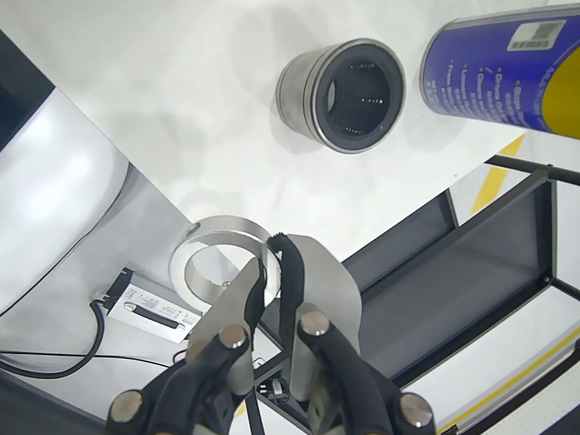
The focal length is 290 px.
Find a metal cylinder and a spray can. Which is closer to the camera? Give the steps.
Metal cylinder: pixel (339, 94), depth ≈ 19.1 cm
Spray can: pixel (564, 81), depth ≈ 11.4 cm
Depths: 11.4 < 19.1
Answer: spray can
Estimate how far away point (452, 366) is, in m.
1.663
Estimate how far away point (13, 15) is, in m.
0.137
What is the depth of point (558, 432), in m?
0.286
